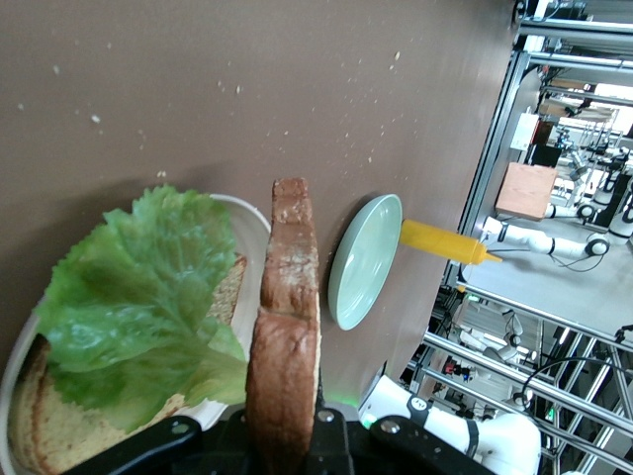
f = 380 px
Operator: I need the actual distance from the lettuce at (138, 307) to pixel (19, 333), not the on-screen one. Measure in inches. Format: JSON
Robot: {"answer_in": 2.5}
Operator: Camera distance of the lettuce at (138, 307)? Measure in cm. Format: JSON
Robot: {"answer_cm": 17.1}
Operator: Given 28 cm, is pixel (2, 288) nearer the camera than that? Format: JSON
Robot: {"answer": true}
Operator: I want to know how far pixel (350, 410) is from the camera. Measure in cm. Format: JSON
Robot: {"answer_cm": 16.4}
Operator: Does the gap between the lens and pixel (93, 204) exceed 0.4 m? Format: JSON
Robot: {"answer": false}
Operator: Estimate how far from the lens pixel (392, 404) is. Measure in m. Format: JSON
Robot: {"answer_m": 0.935}
